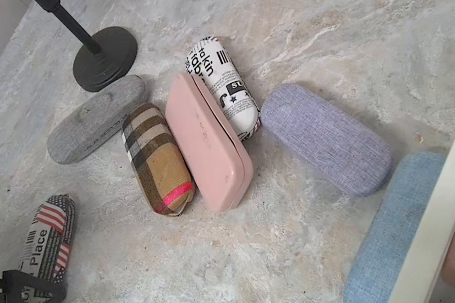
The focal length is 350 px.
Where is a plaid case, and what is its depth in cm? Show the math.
Position in the image: (157, 158)
Endpoints: (135, 171), (180, 150)
Apparent span = √((180 - 135)² + (171 - 150)²) = 50 px
Physical span ≈ 6.3 cm
Depth = focal length × physical span / apparent span = 350 × 6.3 / 50 = 44.1 cm
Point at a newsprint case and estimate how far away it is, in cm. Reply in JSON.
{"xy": [223, 87], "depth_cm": 42.9}
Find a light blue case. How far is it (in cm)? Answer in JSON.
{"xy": [390, 235], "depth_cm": 29.7}
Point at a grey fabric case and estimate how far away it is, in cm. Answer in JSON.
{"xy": [97, 118], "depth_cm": 49.4}
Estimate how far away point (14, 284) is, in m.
0.373
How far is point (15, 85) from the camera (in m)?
0.656
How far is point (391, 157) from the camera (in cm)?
33.9
